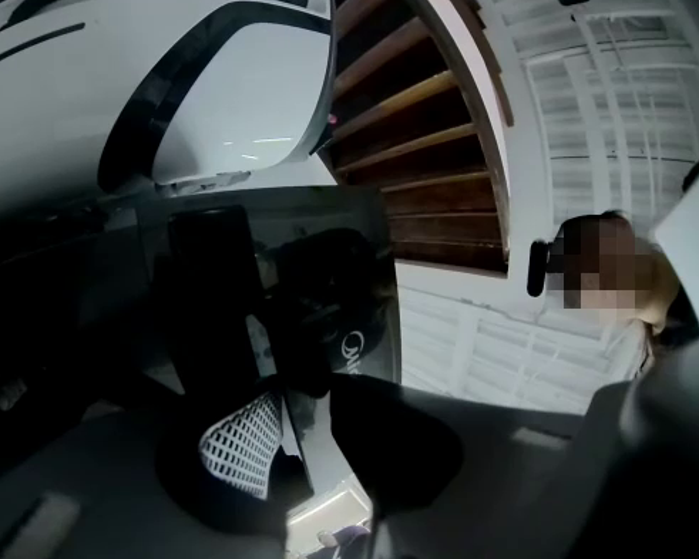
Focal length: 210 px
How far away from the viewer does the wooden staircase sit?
107.0 cm

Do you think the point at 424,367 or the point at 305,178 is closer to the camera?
the point at 305,178

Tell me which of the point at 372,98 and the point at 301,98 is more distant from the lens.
the point at 372,98

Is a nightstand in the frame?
no

